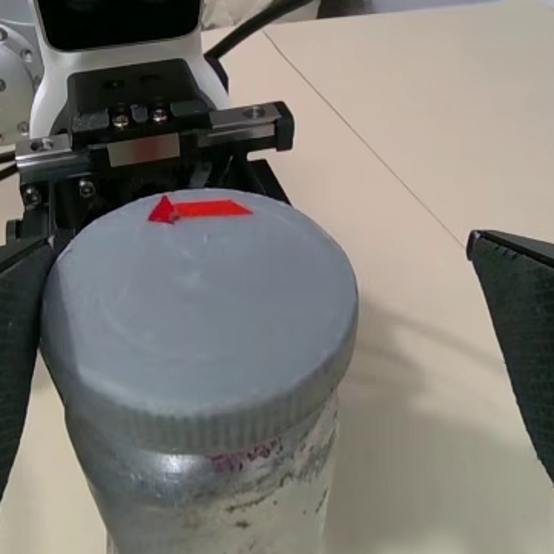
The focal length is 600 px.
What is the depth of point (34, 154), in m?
0.15
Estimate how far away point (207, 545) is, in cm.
8.7
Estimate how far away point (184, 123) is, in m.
0.15
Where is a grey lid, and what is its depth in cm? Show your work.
Location: (200, 333)
Opposite edges: (43, 321), (355, 321)
Size in the image = 355 - 43 = 312 px
Real size ≈ 4.5 cm
Depth = focal length · real size / size in the image = 600 · 4.5 / 312 = 8.7 cm
